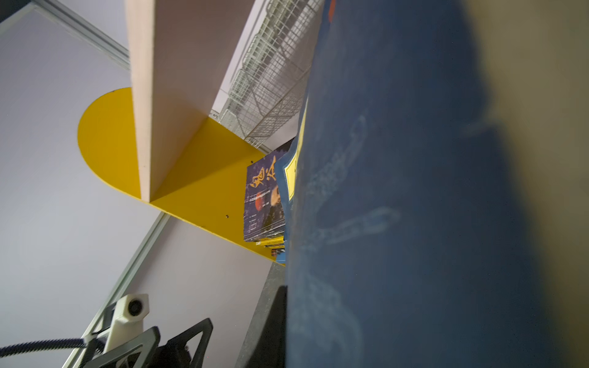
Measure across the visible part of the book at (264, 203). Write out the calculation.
Real size ≈ 15.3 cm
Opposite edges: (261, 239), (269, 153)
Apparent size = √((269 - 261)² + (239 - 153)²) = 86 px
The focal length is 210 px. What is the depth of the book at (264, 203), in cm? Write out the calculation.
Distance = focal length × real size / apparent size = 210 × 15.3 / 86 = 37.4 cm
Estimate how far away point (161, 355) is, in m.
0.273
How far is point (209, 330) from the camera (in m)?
0.271
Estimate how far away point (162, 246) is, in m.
0.633
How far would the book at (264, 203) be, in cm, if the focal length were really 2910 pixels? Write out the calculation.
Distance = focal length × real size / apparent size = 2910 × 15.3 / 86 = 517.7 cm
